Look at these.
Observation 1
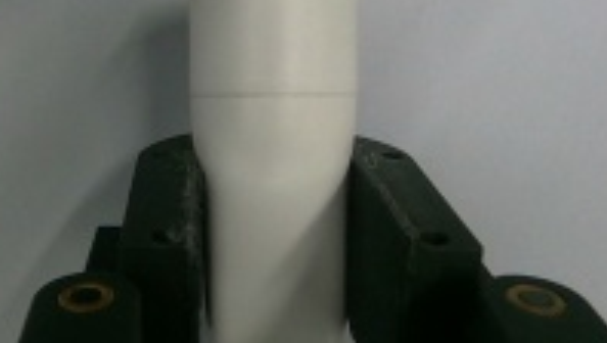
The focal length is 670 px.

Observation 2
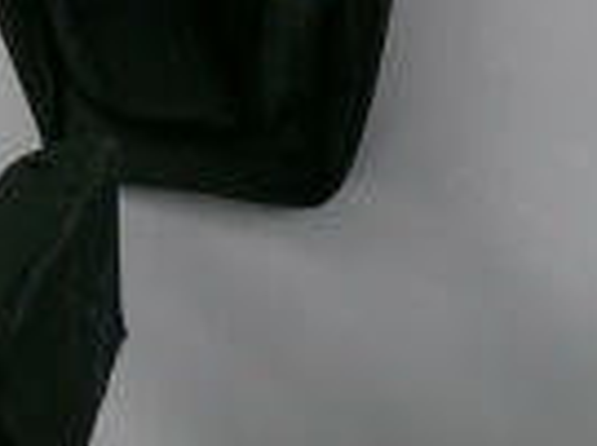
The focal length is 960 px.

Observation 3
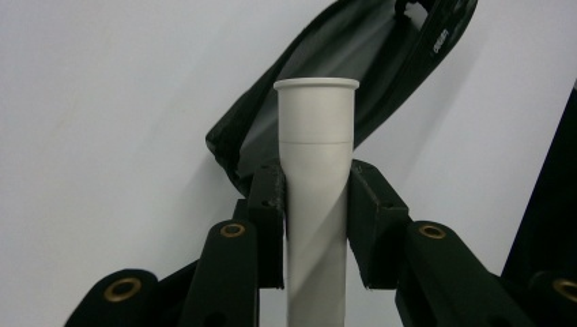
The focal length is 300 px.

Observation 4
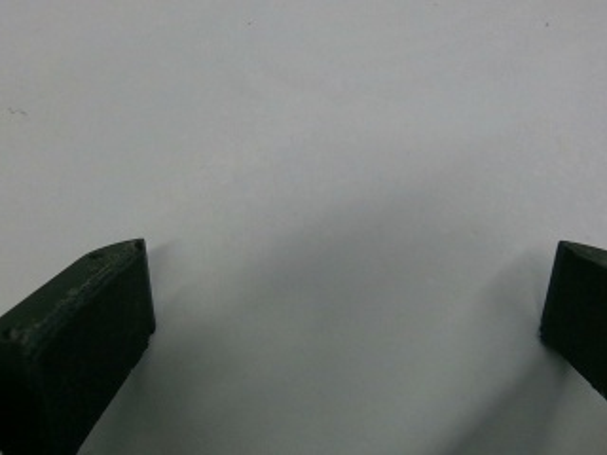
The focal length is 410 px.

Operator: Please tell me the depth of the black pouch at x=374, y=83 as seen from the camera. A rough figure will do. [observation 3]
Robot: 243 mm
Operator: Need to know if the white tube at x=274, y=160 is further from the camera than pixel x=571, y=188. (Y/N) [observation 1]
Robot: N
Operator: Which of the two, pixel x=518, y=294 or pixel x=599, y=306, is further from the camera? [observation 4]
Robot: Pixel x=518, y=294
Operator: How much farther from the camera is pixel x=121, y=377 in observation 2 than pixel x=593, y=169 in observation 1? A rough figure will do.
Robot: 38 mm
